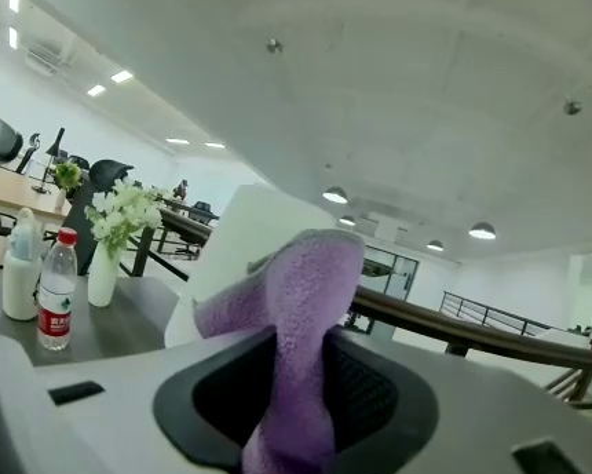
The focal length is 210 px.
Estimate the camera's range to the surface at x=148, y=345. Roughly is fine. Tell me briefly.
In camera coordinates, the surface at x=148, y=345 has a depth of 39 centimetres.
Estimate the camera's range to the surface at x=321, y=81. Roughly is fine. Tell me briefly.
In camera coordinates, the surface at x=321, y=81 has a depth of 270 centimetres.
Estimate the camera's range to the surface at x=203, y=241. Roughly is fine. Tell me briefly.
In camera coordinates, the surface at x=203, y=241 has a depth of 80 centimetres.
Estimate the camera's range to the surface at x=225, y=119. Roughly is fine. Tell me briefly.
In camera coordinates, the surface at x=225, y=119 has a depth of 290 centimetres.
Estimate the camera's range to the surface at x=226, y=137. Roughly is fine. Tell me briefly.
In camera coordinates, the surface at x=226, y=137 has a depth of 318 centimetres.
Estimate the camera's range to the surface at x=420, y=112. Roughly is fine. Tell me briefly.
In camera coordinates, the surface at x=420, y=112 has a depth of 255 centimetres.
